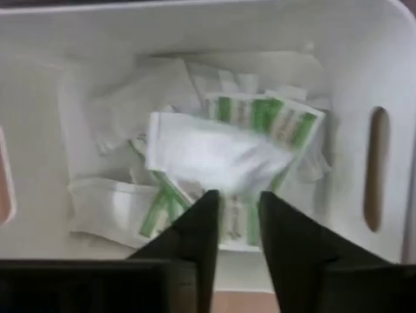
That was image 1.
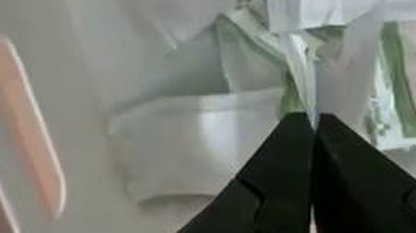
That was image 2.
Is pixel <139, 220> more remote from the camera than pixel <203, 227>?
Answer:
yes
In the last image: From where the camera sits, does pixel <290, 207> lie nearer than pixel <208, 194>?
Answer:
yes
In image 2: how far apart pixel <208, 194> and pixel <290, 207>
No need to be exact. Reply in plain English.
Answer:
As the crow flies, pixel <208, 194> to pixel <290, 207> is 14cm.
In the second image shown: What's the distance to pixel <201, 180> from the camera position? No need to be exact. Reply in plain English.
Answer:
Along the camera's viewing axis, pixel <201, 180> is 21cm out.
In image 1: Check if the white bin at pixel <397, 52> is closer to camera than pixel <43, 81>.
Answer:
yes
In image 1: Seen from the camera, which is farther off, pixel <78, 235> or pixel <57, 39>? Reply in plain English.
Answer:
Comparing pixel <57, 39> and pixel <78, 235>, the more distant object is pixel <78, 235>.
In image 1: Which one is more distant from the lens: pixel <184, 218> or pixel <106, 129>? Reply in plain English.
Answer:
Seen from the camera, of pixel <184, 218> and pixel <106, 129> the further one is pixel <106, 129>.
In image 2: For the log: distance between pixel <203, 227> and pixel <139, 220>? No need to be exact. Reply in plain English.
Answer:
The distance separating pixel <203, 227> and pixel <139, 220> is roughly 15cm.
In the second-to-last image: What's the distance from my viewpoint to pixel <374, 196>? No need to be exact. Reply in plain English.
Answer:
Pixel <374, 196> sits 13cm from the camera.
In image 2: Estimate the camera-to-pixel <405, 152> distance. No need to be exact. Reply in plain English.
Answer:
Seen from the camera, pixel <405, 152> lies at a depth of 19cm.
